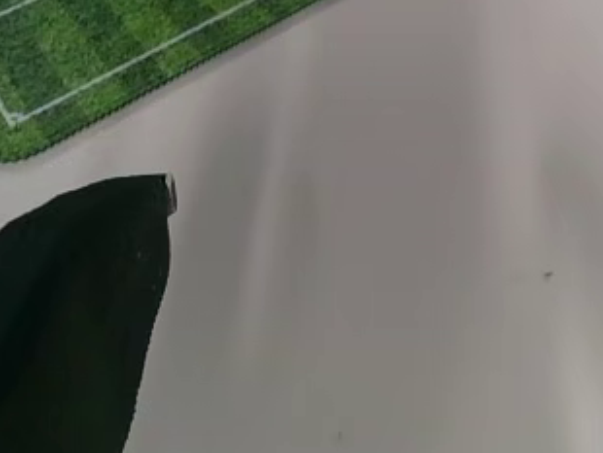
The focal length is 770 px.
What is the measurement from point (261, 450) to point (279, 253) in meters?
0.047

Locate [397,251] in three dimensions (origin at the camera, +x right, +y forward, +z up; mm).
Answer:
(23, 187, -6)

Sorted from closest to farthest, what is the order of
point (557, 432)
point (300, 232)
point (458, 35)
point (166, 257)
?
point (166, 257)
point (557, 432)
point (300, 232)
point (458, 35)

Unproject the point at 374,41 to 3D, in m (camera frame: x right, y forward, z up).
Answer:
(0.022, 0.227, 0.056)

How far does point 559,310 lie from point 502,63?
7.8 centimetres

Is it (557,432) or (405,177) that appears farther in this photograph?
(405,177)

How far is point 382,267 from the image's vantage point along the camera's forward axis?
0.611ft

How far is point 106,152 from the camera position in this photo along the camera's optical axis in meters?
0.221

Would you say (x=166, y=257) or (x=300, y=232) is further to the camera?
(x=300, y=232)

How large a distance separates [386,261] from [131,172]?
0.075 m

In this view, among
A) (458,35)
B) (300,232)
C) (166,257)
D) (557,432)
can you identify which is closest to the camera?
(166,257)

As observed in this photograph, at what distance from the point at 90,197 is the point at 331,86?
0.458 feet

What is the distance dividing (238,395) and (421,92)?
95 mm

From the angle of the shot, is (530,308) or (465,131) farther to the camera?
(465,131)

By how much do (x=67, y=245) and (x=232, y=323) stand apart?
0.109m

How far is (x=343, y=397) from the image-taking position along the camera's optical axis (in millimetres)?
171

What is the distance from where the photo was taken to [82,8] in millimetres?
253

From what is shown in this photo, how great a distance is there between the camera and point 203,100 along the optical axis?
225mm

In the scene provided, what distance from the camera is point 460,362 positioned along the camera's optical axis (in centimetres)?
17.1

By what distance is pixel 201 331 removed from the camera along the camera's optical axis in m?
0.186

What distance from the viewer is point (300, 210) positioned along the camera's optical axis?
199 millimetres

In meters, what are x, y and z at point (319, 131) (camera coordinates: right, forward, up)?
(0.005, 0.212, 0.026)

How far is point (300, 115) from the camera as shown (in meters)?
0.216
